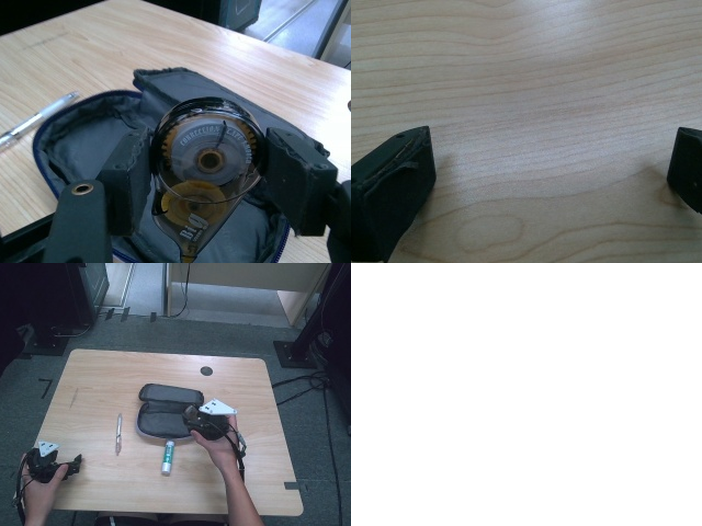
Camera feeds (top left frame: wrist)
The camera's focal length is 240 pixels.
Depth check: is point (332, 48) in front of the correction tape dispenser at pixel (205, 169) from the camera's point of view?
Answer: no
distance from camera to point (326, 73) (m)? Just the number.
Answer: 0.344
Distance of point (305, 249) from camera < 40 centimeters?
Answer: yes
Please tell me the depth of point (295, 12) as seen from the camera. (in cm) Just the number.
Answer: 204.9
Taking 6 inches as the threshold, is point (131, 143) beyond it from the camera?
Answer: no
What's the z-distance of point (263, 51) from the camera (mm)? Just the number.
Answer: 391
